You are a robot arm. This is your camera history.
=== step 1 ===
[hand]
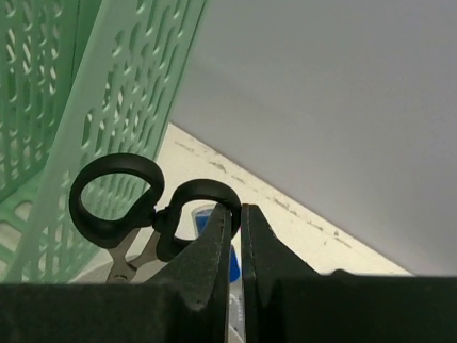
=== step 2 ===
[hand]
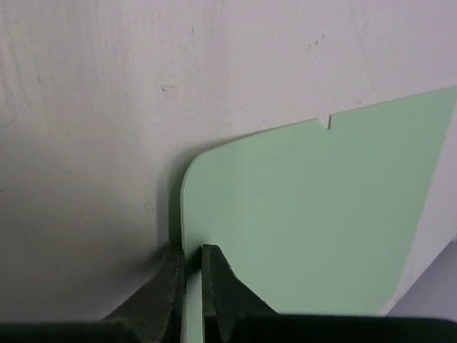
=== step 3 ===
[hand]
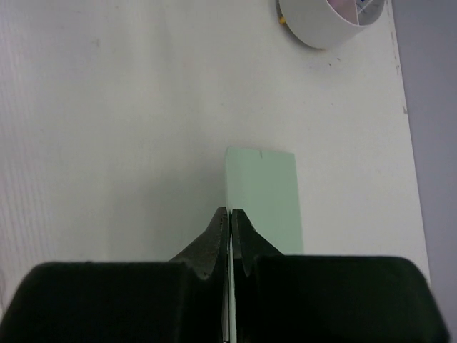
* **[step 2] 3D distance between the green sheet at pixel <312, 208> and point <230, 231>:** 67 mm
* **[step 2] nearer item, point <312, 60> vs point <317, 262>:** Point <312, 60>
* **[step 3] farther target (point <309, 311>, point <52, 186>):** Point <52, 186>
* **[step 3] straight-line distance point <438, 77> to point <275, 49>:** 338 mm
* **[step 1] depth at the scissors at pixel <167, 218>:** 158 mm
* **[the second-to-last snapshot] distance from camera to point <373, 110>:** 234 mm
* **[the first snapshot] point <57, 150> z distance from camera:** 175 mm
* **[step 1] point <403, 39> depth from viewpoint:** 299 mm
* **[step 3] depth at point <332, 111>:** 485 mm
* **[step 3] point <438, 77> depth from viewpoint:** 528 mm
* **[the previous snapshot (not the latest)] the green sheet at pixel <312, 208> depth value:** 219 mm
